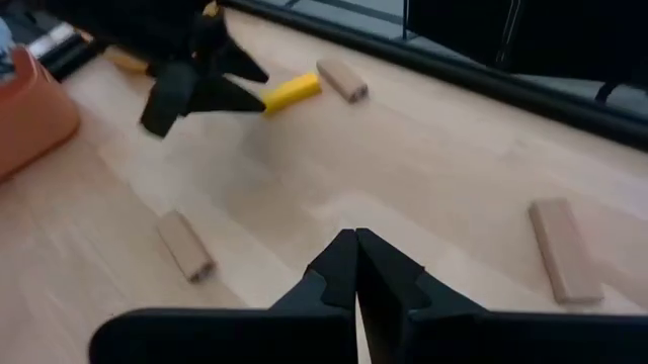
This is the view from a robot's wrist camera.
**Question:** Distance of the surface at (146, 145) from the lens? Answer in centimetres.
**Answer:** 40.3 cm

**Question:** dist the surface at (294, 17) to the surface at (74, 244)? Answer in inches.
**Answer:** 15.2 in

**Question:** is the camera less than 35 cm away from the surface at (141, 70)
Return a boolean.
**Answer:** False

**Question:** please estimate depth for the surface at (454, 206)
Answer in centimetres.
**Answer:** 28.0 cm

